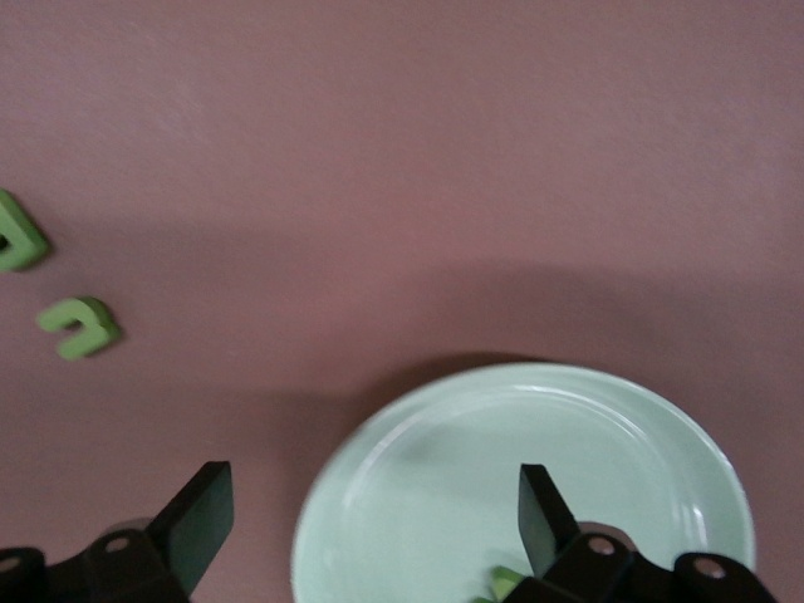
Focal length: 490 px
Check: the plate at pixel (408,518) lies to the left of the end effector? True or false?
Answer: false
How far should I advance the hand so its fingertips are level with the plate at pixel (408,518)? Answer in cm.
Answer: approximately 6.0 cm
